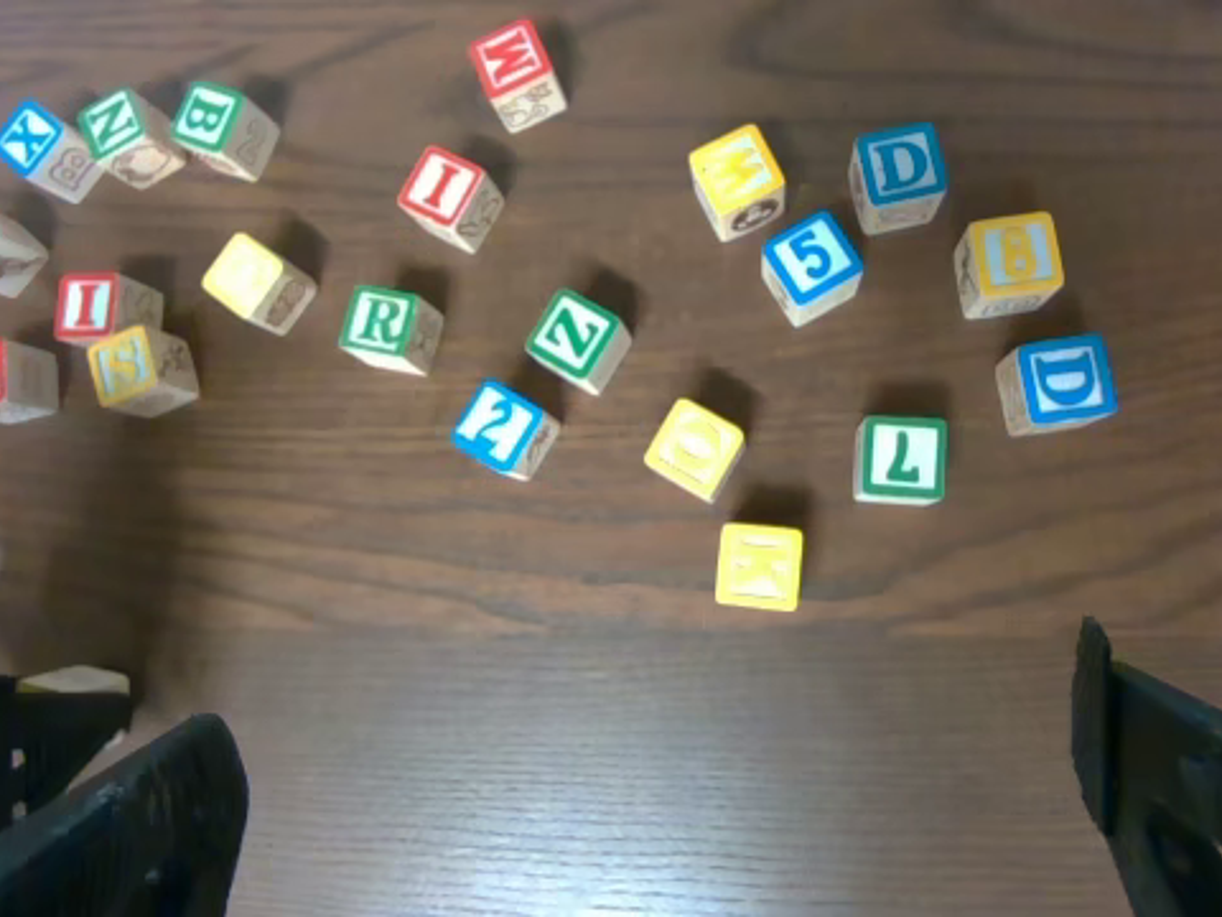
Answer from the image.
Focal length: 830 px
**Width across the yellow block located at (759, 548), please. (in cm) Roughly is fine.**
roughly 3 centimetres

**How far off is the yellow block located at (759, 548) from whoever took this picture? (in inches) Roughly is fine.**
Maybe 12 inches.

